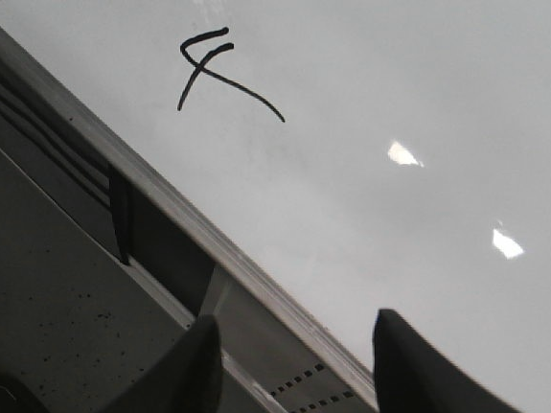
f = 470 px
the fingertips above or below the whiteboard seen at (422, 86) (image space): Below.
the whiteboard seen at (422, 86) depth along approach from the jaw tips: 19 cm.
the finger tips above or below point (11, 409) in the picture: Above.
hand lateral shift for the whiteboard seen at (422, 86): 7 cm right.
